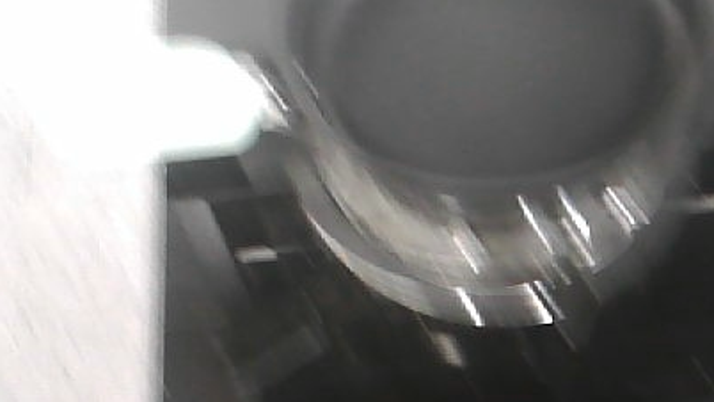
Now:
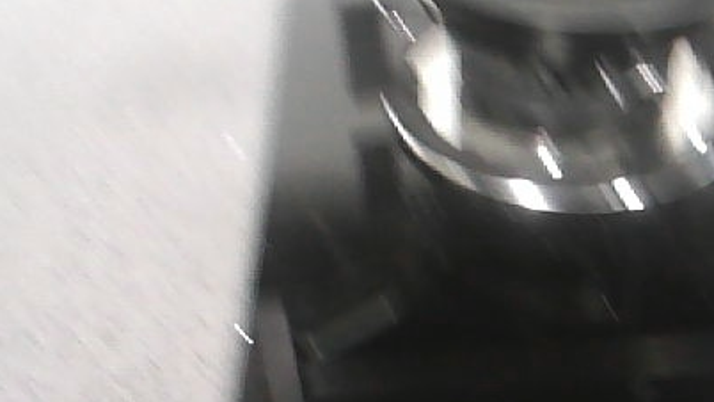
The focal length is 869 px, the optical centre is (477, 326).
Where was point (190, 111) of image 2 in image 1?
[57, 153]
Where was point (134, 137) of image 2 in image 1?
out of view
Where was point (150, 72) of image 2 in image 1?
[1, 86]
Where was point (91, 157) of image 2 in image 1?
out of view
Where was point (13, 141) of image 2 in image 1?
out of view
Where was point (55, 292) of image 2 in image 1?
out of view
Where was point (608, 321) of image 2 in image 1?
out of view
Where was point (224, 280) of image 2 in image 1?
out of view
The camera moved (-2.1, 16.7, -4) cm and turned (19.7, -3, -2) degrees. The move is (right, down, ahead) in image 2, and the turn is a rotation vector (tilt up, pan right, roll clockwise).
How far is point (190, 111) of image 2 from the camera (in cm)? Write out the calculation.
Same point in image 1: (57, 153)
Lens distortion: small
Corrected for the turn = (57, 153) rotated by (-19.7, 3, 2) degrees = (117, 442)
Parallax in y = 442 - 111 = 331 px
Pixels from centre = 442 - 326 = 116 px
Depth = (focal length * move down - pixels from centre * move ahead) / parallax = (869 * 16.7 - 116 * (-4)) / 331 = (14512.3 - (-464)) / 331 = 14976.3 / 331 = 45.2 cm
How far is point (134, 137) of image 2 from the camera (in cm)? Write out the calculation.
Same point in image 1: out of view, so can't triangulate
Estimated depth ~ 43.5 cm
